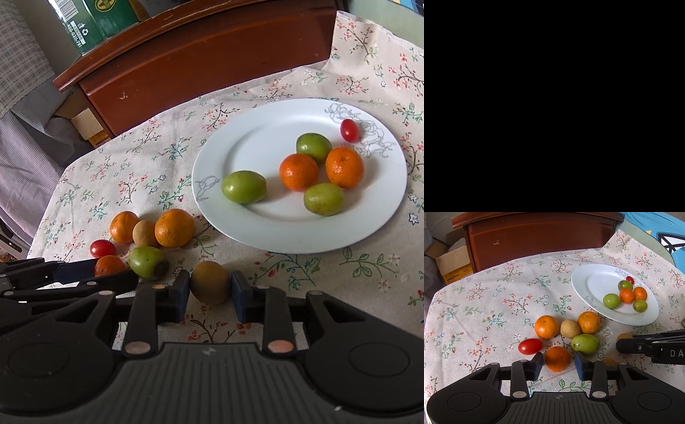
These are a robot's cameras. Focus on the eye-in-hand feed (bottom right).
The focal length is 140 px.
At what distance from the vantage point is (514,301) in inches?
9.38

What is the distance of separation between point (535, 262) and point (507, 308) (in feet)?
0.537

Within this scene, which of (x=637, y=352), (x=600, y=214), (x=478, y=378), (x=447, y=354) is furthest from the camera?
(x=600, y=214)

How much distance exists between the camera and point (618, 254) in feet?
1.284

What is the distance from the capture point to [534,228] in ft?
0.923

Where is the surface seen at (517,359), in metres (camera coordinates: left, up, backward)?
(0.048, -0.054, -0.165)

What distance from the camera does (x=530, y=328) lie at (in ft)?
0.656

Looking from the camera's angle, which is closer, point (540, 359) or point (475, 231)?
point (540, 359)

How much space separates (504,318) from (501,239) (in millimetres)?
202

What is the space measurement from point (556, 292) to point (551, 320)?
9.6 cm

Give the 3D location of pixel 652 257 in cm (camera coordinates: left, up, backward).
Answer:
(-27.8, 17.6, -28.5)

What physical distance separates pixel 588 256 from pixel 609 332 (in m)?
0.279

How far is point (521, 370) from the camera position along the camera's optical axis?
86 millimetres

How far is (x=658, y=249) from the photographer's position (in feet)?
0.870

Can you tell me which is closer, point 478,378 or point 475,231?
point 478,378

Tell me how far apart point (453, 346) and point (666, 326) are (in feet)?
1.301

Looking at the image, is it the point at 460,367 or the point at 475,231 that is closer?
the point at 460,367

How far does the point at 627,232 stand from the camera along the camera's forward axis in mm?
342

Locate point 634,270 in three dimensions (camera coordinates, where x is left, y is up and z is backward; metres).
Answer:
(-0.245, 0.151, -0.352)

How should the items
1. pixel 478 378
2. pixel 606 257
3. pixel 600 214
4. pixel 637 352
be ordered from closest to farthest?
pixel 478 378 → pixel 637 352 → pixel 600 214 → pixel 606 257

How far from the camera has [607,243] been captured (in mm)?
383

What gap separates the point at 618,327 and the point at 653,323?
9.2 cm

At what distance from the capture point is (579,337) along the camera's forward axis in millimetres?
167
